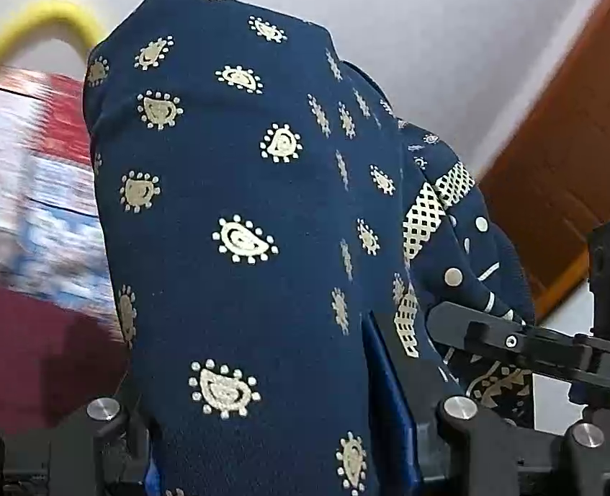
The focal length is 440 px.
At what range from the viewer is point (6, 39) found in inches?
39.17

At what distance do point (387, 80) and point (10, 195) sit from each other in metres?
1.541

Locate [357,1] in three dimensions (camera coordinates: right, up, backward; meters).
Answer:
(0.193, 0.849, -1.365)

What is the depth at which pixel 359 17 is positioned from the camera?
4.651 feet

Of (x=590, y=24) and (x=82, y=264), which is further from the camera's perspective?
(x=590, y=24)

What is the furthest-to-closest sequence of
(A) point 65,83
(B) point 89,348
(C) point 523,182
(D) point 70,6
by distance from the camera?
(C) point 523,182
(D) point 70,6
(A) point 65,83
(B) point 89,348

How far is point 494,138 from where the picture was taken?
2.166m

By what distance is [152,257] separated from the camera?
8.4 centimetres

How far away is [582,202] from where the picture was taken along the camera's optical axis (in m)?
1.743

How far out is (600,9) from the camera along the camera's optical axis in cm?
160.9

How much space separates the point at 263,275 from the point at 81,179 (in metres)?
0.538

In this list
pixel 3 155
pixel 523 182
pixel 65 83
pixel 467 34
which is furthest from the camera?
pixel 523 182

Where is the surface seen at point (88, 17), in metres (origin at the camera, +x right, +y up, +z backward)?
(-0.637, 0.672, -1.067)

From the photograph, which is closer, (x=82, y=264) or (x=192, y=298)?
(x=192, y=298)

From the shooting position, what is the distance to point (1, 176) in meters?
0.440

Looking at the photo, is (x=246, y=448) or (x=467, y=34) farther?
(x=467, y=34)

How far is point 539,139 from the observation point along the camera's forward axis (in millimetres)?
1959

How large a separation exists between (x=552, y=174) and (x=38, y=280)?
211.9 centimetres

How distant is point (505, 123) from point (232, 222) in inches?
93.41

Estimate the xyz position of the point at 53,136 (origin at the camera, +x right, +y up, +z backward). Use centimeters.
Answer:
(-33.9, 14.6, -51.6)

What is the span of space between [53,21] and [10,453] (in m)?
1.368

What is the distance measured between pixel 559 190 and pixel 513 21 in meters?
0.817

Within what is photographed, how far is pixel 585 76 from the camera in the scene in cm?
172.2
